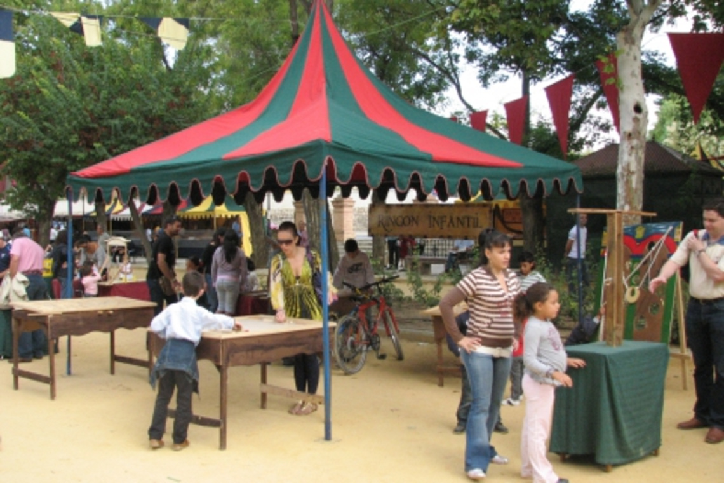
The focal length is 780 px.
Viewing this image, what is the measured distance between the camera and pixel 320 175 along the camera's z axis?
6344mm

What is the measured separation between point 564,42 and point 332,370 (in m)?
9.52

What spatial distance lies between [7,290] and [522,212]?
428 inches

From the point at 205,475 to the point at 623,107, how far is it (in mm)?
7264

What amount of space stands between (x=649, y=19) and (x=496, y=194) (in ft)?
13.1

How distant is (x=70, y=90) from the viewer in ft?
61.1

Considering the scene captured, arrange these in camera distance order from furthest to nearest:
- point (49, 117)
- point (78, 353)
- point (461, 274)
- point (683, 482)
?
1. point (49, 117)
2. point (461, 274)
3. point (78, 353)
4. point (683, 482)

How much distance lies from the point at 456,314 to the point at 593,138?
1125cm

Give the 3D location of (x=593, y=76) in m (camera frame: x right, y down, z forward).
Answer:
(4.63, -3.30, 15.59)

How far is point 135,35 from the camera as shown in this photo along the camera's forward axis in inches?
926

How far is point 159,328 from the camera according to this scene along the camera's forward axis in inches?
238

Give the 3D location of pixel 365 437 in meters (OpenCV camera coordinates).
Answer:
(0.03, 1.64, 6.50)

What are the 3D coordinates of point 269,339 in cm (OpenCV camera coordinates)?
(-76, 81, 640)

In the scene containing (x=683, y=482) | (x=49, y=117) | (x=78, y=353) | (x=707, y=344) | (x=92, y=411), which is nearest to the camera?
(x=683, y=482)

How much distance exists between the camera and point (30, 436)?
261 inches

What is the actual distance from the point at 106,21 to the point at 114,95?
4.84 m

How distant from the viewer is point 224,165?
710cm

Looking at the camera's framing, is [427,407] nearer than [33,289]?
Yes

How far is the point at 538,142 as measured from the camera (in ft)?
54.9

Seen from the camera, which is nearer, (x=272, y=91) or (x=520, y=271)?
(x=520, y=271)

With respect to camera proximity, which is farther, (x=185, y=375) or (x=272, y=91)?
(x=272, y=91)

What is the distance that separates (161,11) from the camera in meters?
24.8

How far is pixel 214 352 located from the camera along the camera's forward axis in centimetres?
612
